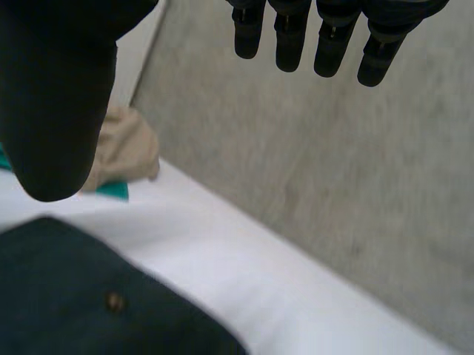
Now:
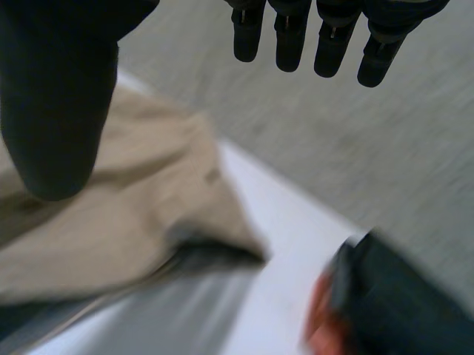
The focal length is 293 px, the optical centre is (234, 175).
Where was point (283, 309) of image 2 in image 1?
out of view
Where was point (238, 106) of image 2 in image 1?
[331, 224]
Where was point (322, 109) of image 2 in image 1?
[437, 230]
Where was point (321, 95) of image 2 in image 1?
[433, 214]
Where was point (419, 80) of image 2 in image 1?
out of view
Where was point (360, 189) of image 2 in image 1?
out of view
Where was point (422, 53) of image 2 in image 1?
out of view
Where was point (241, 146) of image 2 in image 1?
[337, 268]
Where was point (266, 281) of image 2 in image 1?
out of view
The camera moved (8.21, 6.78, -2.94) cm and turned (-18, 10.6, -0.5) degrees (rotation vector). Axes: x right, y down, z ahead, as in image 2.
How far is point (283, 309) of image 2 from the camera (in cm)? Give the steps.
Match in image 1: out of view, so can't triangulate
Depth ≈ 35.1 cm
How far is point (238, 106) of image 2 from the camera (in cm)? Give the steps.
Match in image 1: (331, 224)
Lens distortion: small
With the camera's turn undone = (331, 224) rotated by (18, -10.6, 0.5) degrees = (273, 131)
Disparity in x = 273 - 238 = 35 px
Pixels from centre = 273 - 234 = 39 px
Depth = (focal length * move right - pixels from centre * move ahead) / disparity = (293 * 8.21 - 39 * (-2.94)) / 35 = (2405.53 - (-114.66)) / 35 = 2520.19 / 35 = 72.0 cm
